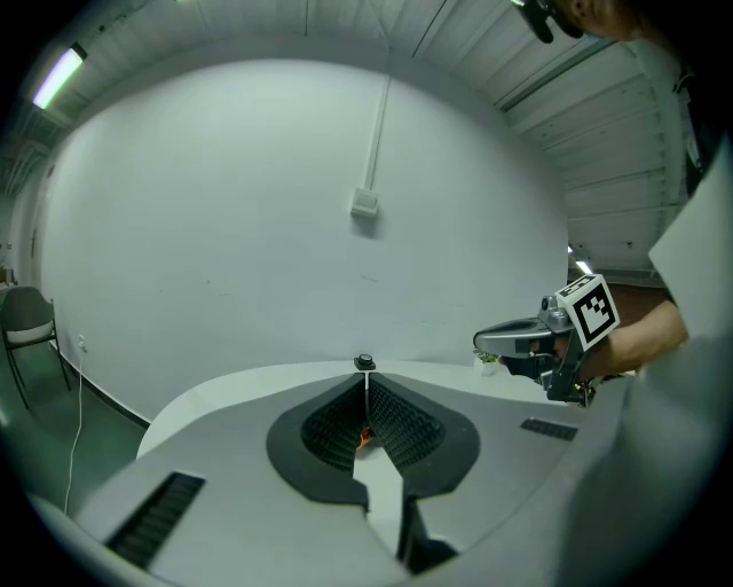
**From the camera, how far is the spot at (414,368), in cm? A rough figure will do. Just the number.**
64

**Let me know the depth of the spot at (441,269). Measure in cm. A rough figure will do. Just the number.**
69

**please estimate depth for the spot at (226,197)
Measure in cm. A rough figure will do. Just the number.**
47

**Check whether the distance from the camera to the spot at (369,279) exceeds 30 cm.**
yes

